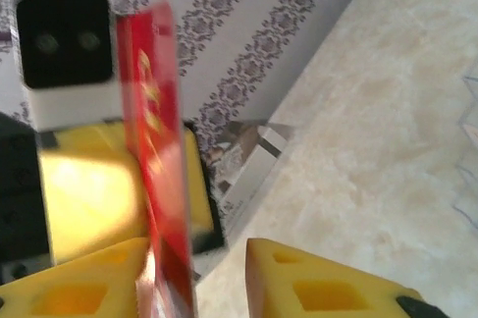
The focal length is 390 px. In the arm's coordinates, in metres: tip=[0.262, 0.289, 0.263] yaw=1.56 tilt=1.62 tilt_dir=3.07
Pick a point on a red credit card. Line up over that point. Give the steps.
Red credit card: at (146, 33)
Going straight down, the gripper lands at: (201, 257)
Error right in the picture: about 0.033 m (measured parallel to the ground, though from here the point appears left of the landing spot)
Error up in the picture: about 0.006 m
Picture right, in the arm's axes = (cos(yaw), sin(yaw)) = (cos(1.56), sin(1.56)) = (0.011, 1.000)
Picture up, in the arm's axes = (-sin(yaw), cos(yaw)) = (-1.000, 0.011)
Move = error right * picture right + error up * picture up = 0.033 * (0.011, 1.000) + 0.006 * (-1.000, 0.011) = (-0.006, 0.033) m
Target = tip + move = (0.262, 0.289) + (-0.006, 0.033) = (0.256, 0.322) m
Length of the move = sqrt((-0.006)^2 + 0.033^2) = 0.034 m
Lined up before the move (within 0.02 m)? 0.034 >= 0.02, so no
